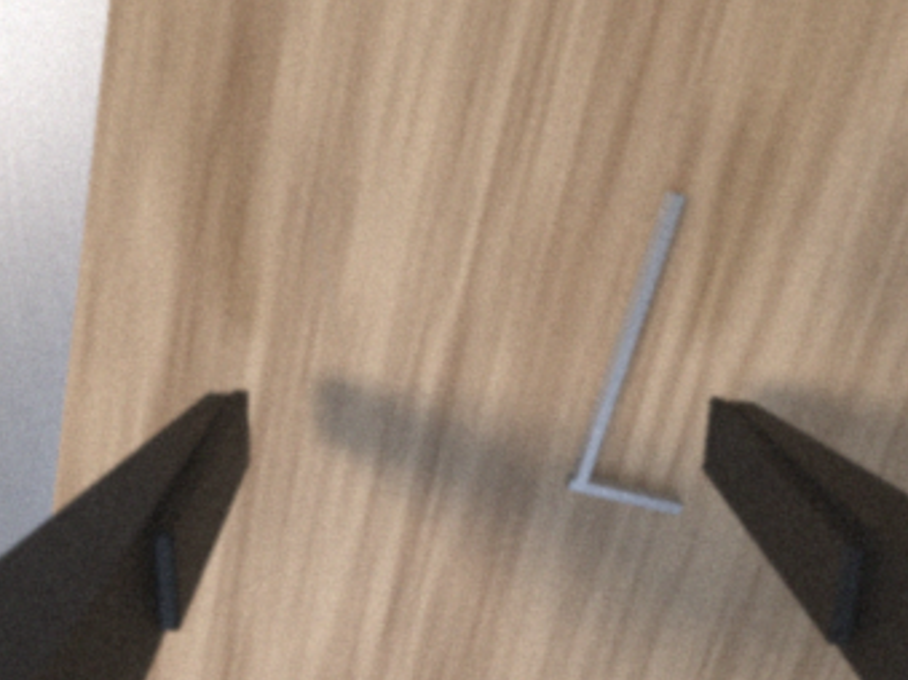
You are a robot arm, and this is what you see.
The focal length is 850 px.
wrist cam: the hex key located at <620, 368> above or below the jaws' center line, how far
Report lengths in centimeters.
Up: 0.4cm
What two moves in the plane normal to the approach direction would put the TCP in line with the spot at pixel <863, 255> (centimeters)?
Right: 6.4cm, then up: 2.2cm
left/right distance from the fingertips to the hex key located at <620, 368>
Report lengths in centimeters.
Right: 2.5cm
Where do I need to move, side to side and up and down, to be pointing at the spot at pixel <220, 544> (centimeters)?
Left: 4.4cm, then down: 3.1cm
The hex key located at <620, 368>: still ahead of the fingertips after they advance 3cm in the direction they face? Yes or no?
No
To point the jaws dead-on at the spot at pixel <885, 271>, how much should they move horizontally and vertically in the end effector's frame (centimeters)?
Right: 6.8cm, then up: 2.0cm
